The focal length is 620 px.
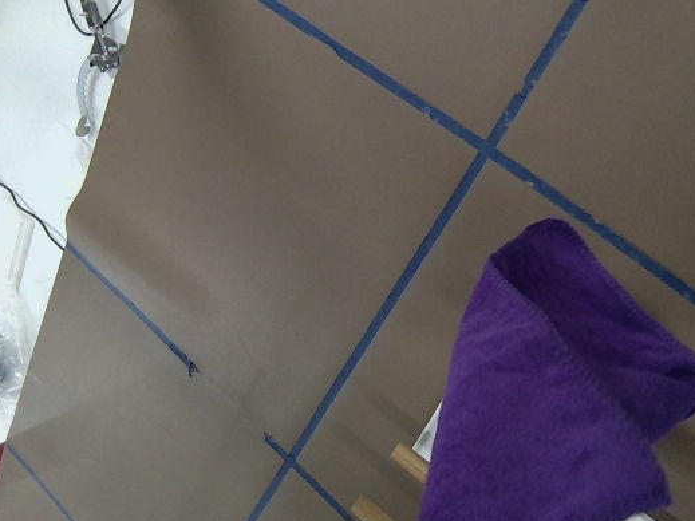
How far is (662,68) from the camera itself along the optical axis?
41.9 centimetres

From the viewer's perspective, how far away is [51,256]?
3.320 ft

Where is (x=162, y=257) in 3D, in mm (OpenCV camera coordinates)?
(-212, -3, 724)

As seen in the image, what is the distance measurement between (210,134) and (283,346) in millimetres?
232

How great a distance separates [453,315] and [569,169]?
0.160 metres

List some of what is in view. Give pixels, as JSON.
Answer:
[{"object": "towel", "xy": [553, 415]}]

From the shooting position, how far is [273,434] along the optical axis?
68.9 cm

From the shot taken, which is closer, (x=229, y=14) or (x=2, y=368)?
(x=229, y=14)

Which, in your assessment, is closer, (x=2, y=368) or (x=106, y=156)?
(x=106, y=156)

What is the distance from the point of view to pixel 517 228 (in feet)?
1.631

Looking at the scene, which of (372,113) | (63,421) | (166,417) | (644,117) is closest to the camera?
(644,117)

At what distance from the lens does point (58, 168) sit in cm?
95.9

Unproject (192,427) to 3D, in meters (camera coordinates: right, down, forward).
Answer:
(-0.187, 0.203, 0.759)

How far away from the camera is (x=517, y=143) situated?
0.483 metres

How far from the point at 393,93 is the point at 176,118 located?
260 mm

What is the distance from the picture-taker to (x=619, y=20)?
427 millimetres

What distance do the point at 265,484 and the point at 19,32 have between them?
748 mm

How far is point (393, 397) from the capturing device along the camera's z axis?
59.4 cm
